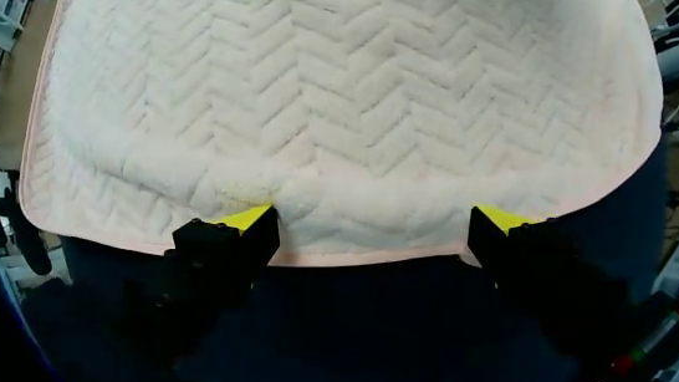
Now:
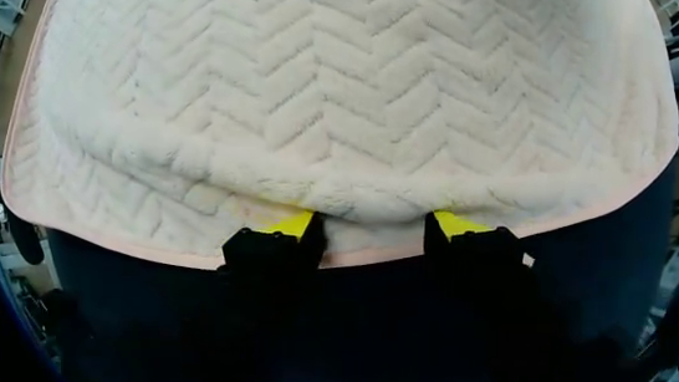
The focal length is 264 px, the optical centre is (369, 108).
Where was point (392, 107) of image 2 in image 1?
[366, 116]
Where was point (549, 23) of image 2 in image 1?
[519, 28]
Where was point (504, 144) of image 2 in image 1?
[472, 145]
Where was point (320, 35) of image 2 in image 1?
[303, 56]
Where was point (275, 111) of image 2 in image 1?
[267, 123]
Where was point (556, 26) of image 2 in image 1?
[527, 31]
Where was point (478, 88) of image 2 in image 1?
[445, 96]
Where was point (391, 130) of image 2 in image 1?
[366, 136]
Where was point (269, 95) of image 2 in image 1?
[261, 110]
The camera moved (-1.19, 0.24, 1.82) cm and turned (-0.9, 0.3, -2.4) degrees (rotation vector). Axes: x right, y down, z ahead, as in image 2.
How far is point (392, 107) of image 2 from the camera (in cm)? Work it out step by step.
In image 1: (366, 116)
Lens distortion: small
Corrected for the turn = (366, 116) rotated by (0.9, -0.3, 2.4) degrees = (364, 112)
Shift in x = 364 - 392 = -28 px
Pixels from centre = 364 - 369 = -5 px
Depth = (focal length * move right - pixels from centre * move ahead) / shift = (264 * (-1.19) - (-5) * 1.82) / (-28) = (-314.16 - (-9.1)) / (-28) = -305.06 / (-28) = 10.9 cm
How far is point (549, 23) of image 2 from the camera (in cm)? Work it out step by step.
In image 1: (519, 28)
Lens distortion: too large to triangulate
Depth ≈ 13.8 cm
